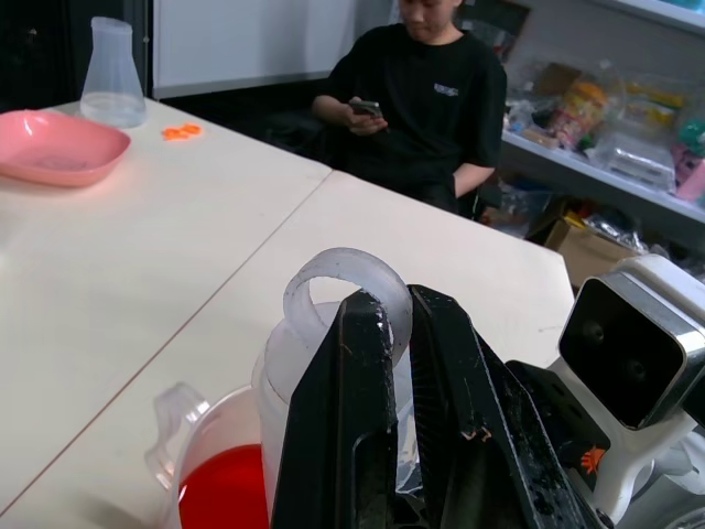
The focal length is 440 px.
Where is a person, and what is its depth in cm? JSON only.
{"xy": [425, 98], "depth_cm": 116.0}
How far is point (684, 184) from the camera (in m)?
1.331
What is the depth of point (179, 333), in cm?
36.3
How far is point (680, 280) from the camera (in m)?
0.142
